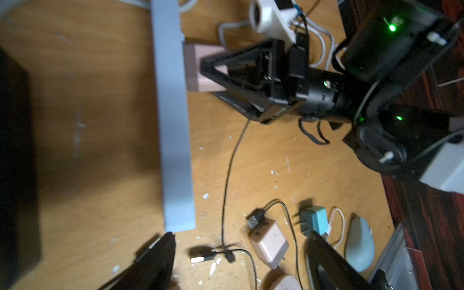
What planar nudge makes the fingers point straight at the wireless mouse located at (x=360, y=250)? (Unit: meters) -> right: 0.251; down: 0.240
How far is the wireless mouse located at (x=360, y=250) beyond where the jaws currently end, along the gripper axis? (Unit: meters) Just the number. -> 0.146
